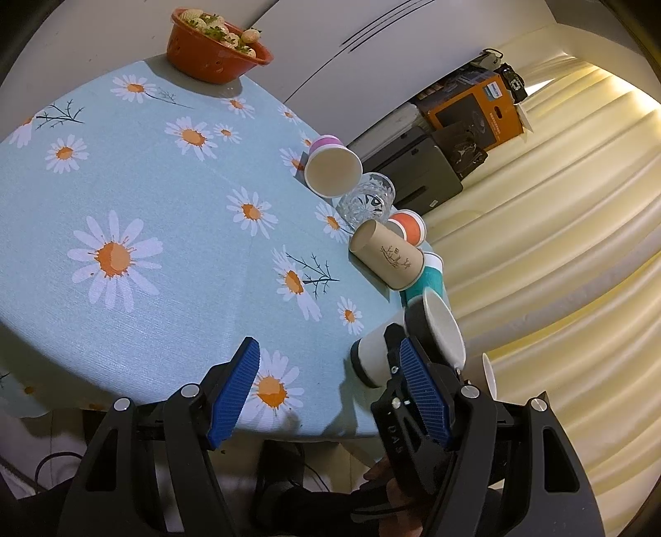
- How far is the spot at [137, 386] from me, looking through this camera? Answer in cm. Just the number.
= 9.5
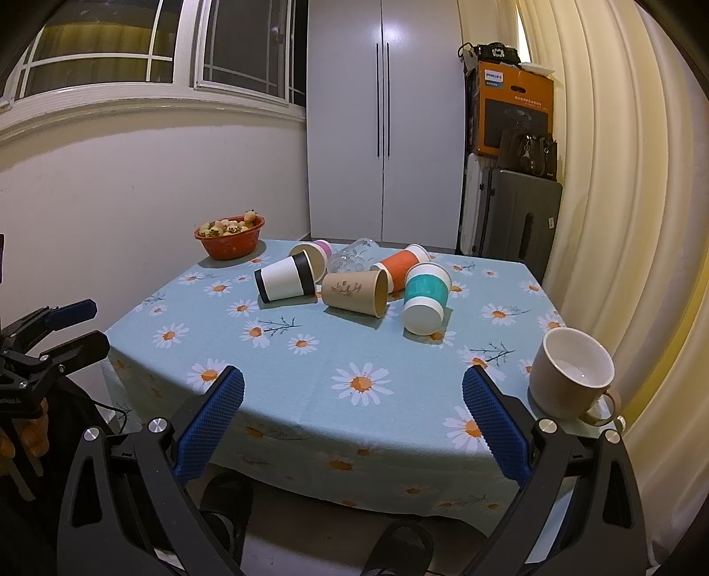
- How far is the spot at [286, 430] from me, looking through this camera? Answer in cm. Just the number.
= 24.9
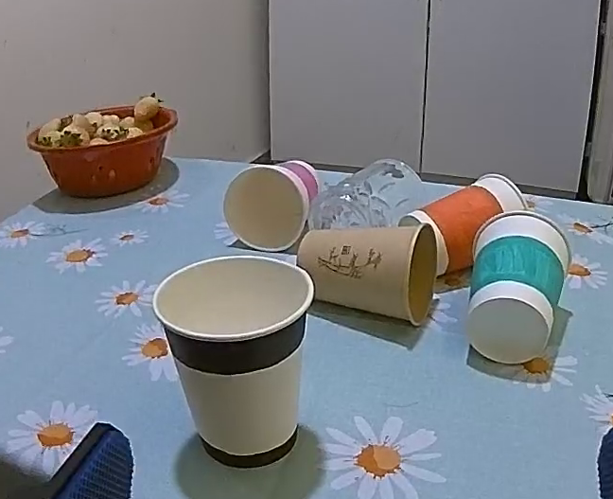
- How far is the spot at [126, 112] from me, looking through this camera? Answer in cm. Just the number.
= 74.4
